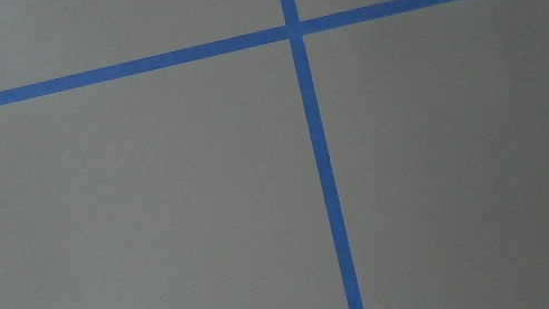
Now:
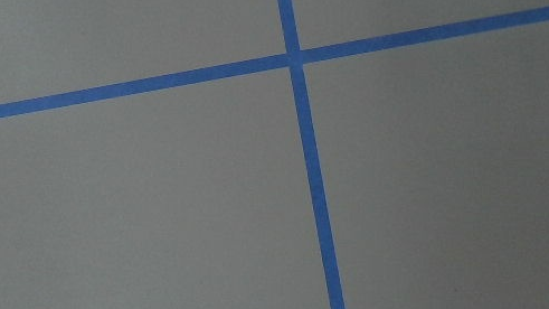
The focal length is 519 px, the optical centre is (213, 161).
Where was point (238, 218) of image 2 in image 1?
[244, 197]
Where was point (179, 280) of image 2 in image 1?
[187, 263]
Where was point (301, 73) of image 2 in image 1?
[301, 45]
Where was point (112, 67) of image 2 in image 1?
[107, 49]
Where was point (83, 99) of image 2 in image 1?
[78, 83]
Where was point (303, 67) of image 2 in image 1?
[303, 39]
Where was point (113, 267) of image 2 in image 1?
[119, 253]
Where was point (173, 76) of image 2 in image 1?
[171, 55]
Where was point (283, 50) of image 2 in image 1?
[282, 22]
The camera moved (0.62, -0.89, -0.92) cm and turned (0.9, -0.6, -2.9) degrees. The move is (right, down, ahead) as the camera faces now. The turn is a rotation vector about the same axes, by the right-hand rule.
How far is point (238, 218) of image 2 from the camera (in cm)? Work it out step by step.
Match in image 1: (244, 197)
Lens distortion: small
Without the rotation = (244, 197) rotated by (-0.9, 0.6, 2.9) degrees = (247, 207)
Shift in y = 207 - 218 = -11 px
Pixels from centre = 207 - 161 = 46 px
Depth = (focal length * move down - pixels from centre * move ahead) / shift = (519 * (-0.89) - 46 * (-0.92)) / (-11) = (-461.91 - (-42.32)) / (-11) = -419.59 / (-11) = 38.1 cm
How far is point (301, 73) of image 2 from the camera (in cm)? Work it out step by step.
Match in image 1: (301, 45)
Lens distortion: small
Without the rotation = (301, 45) rotated by (-0.9, 0.6, 2.9) degrees = (312, 58)
Shift in y = 58 - 73 = -15 px
Pixels from centre = 58 - 161 = -103 px
Depth = (focal length * move down - pixels from centre * move ahead) / shift = (519 * (-0.89) - (-103) * (-0.92)) / (-15) = (-461.91 - 94.76) / (-15) = -556.67 / (-15) = 37.1 cm
